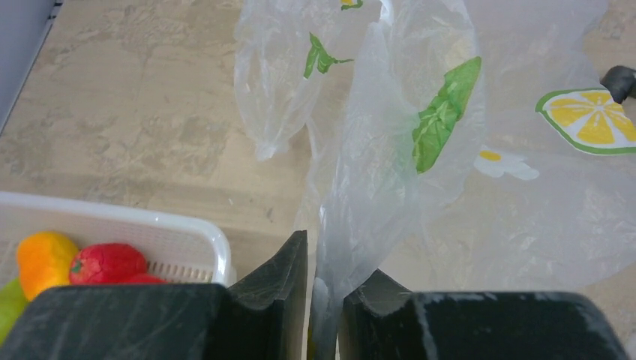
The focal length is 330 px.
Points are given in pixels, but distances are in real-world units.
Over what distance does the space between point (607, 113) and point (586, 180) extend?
7.0 cm

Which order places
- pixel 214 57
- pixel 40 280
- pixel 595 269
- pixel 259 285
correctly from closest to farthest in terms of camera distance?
pixel 259 285 → pixel 595 269 → pixel 40 280 → pixel 214 57

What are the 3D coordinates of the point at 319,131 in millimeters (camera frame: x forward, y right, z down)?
(397, -6, -64)

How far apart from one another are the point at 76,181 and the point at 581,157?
24.59 inches

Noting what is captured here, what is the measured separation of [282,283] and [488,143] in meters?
0.333

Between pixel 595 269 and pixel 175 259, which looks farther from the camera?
pixel 175 259

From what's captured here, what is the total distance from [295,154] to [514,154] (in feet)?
0.798

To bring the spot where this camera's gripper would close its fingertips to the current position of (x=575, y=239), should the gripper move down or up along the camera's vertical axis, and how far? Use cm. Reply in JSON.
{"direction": "down", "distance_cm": 2.6}

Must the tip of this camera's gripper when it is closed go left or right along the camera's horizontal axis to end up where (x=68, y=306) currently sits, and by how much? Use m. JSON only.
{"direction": "left", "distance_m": 0.024}

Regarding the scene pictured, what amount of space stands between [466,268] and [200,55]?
451 millimetres

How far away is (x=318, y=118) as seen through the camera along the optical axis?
0.399 m

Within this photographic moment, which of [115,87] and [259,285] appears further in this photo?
[115,87]

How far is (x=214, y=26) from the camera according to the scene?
1.609 feet

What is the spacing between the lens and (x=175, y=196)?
0.416 metres

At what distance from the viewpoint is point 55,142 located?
19.04 inches

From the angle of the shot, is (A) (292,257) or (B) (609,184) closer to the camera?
(A) (292,257)

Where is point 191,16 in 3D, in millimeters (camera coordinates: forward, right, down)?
(506, -208, -263)

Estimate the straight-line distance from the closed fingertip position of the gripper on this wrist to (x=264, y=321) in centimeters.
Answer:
10.5

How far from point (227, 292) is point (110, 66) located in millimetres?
606

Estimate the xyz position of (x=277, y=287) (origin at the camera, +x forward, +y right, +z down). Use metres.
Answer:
(0.081, -0.012, 0.026)

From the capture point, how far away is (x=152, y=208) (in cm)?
41.7

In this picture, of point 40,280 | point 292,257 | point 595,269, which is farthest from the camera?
point 40,280

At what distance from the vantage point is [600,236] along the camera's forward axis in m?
0.306

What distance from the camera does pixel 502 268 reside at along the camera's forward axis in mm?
311

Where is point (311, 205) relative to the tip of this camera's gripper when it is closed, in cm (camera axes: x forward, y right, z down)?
(22.7, -1.3, -0.2)

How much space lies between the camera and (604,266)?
301 mm

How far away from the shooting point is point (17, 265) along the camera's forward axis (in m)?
0.393
